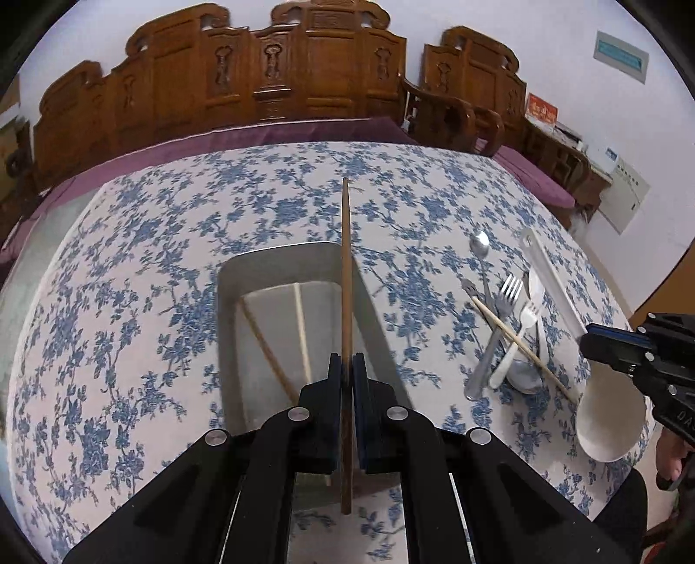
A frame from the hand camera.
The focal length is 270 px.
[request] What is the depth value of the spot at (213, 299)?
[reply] 10.1 in
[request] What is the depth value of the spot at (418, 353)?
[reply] 9.6 in
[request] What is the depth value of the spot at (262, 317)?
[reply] 9.8 in
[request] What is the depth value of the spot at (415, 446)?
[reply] 2.5 in
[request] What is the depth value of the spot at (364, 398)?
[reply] 3.5 in
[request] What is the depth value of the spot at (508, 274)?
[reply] 12.9 in
